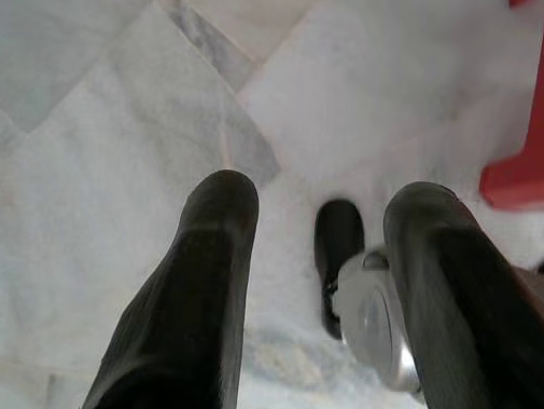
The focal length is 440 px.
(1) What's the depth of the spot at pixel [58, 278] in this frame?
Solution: 69 centimeters
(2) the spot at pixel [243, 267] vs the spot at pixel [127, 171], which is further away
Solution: the spot at pixel [127, 171]
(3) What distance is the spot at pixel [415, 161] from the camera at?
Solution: 63 centimeters
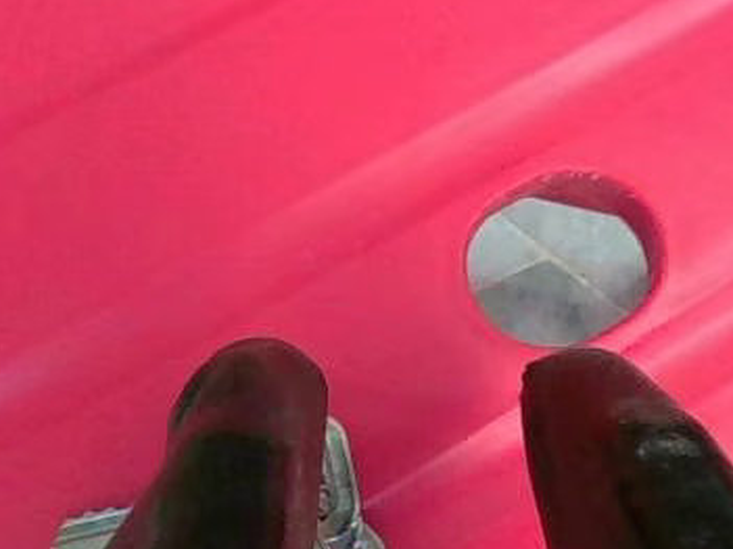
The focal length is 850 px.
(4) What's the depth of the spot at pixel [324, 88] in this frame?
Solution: 14 centimeters
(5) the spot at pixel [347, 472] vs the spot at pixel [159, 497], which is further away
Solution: the spot at pixel [347, 472]
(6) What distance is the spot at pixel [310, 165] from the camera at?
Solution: 13 centimeters
